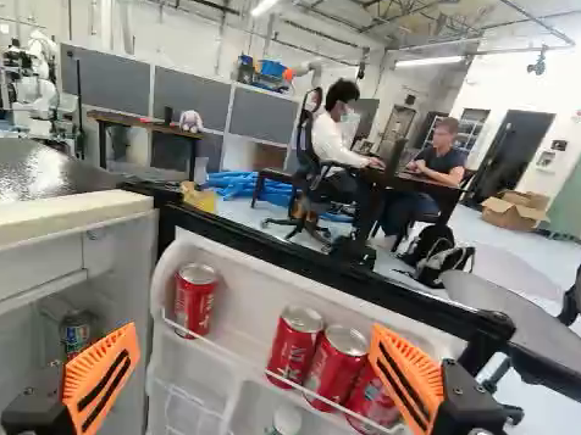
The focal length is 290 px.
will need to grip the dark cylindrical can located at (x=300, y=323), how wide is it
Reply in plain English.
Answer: Maybe 5.1 centimeters.
